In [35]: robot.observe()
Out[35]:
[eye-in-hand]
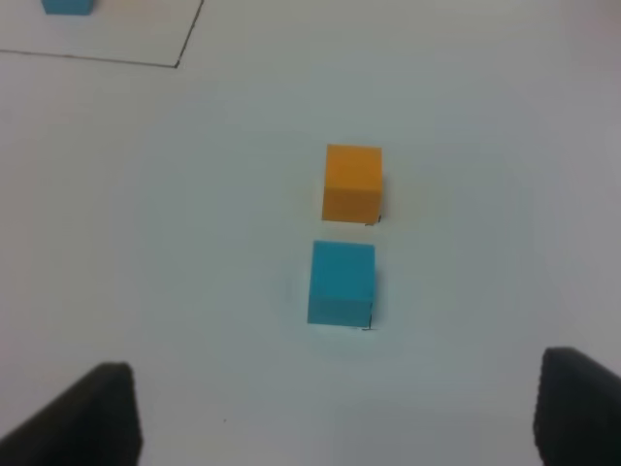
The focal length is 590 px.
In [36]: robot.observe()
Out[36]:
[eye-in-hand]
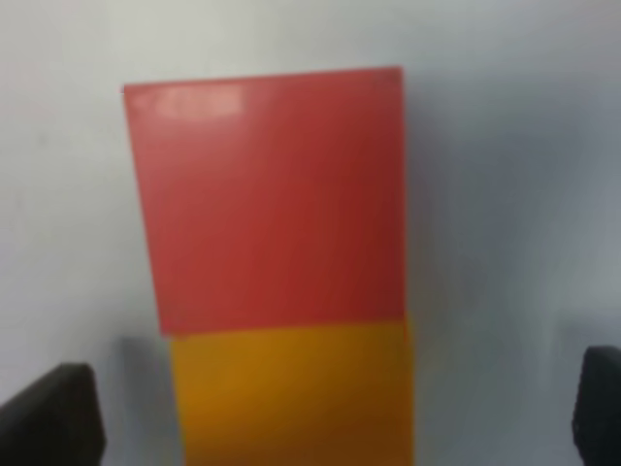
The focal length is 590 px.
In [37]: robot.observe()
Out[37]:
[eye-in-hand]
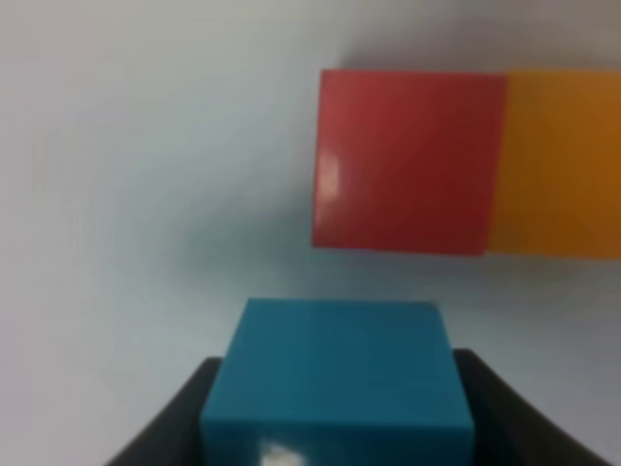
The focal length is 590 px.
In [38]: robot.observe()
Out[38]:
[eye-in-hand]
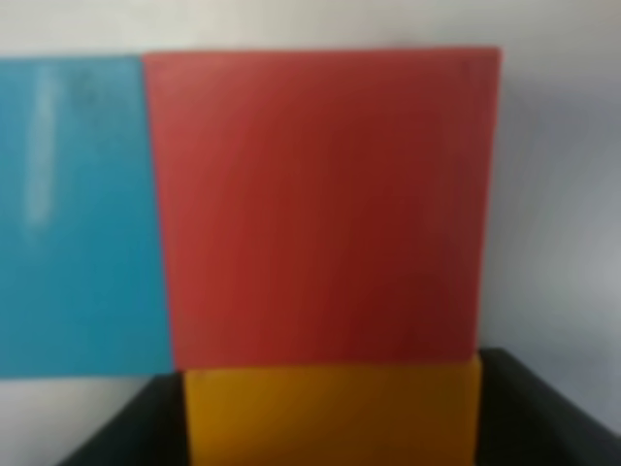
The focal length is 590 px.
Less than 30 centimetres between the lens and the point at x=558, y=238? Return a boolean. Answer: True
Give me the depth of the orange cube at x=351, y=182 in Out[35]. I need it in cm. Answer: Relative to the camera, the orange cube at x=351, y=182 in Out[35] sits at a depth of 41.1 centimetres.
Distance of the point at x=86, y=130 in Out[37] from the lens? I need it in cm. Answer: In camera coordinates, the point at x=86, y=130 in Out[37] has a depth of 18.1 centimetres.
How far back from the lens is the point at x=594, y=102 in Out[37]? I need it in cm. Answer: The photo places the point at x=594, y=102 in Out[37] at a depth of 12.6 centimetres.
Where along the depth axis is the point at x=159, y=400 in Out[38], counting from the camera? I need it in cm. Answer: The depth of the point at x=159, y=400 in Out[38] is 10.9 centimetres.
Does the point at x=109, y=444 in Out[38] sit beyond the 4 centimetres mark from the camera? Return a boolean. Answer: True
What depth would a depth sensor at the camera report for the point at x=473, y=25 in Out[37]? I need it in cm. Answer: The point at x=473, y=25 in Out[37] lies at roughly 16.5 centimetres from the camera.
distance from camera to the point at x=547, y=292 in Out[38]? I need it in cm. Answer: The range from the camera to the point at x=547, y=292 in Out[38] is 12.5 centimetres.
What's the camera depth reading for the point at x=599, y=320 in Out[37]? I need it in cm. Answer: The z-distance from the camera to the point at x=599, y=320 in Out[37] is 17.7 centimetres.
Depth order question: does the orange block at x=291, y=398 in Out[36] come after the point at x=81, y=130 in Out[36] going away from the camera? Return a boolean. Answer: False
